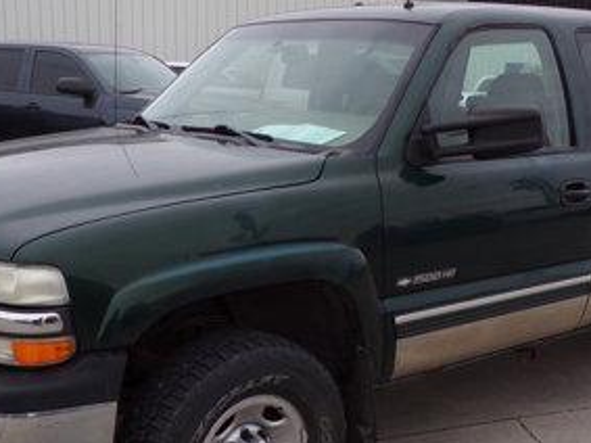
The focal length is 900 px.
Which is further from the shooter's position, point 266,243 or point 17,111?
point 17,111

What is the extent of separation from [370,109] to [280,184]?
599mm

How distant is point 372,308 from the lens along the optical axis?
3.17 metres

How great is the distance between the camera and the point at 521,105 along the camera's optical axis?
3.79 meters

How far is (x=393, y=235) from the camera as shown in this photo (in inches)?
127

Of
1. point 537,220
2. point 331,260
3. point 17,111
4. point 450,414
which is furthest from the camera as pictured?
point 17,111

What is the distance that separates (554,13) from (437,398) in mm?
1988

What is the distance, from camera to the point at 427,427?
4.25m

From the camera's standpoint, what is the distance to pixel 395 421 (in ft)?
14.2

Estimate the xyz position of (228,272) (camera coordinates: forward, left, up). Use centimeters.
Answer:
(278, 20, -16)

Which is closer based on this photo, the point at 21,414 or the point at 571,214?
the point at 21,414

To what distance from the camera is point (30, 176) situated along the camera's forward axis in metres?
3.06

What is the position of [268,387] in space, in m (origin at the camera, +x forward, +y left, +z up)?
(2.92, 0.09, -0.55)

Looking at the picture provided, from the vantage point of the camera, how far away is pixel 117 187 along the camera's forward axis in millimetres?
2874

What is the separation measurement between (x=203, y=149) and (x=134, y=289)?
89 cm

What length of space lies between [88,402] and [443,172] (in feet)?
5.15

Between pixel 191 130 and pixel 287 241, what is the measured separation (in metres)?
1.03

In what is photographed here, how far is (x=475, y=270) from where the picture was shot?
11.5 feet

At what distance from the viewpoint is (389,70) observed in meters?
3.48

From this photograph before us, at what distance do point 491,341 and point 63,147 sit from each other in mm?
1891

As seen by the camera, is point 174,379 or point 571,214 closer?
point 174,379

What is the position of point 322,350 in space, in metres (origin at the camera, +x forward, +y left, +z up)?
(3.33, -0.10, -0.48)

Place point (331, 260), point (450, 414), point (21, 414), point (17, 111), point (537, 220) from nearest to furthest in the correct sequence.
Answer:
point (21, 414), point (331, 260), point (537, 220), point (450, 414), point (17, 111)
